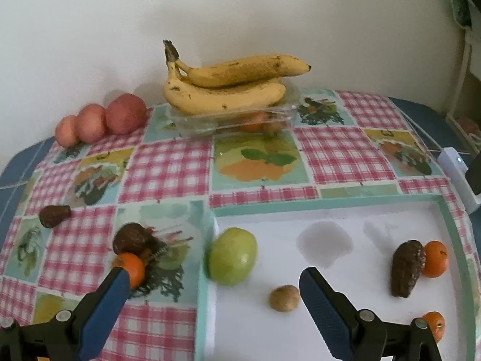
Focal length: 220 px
For a vector drawn from the orange fruit at (126, 260) to the green apple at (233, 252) in image coordinates, does its horizontal component point right or left?
Right.

Seen from the camera, in which direction would pushing the green apple sideways first bring it nearer to the orange fruit at (126, 260): left or right?
Left.

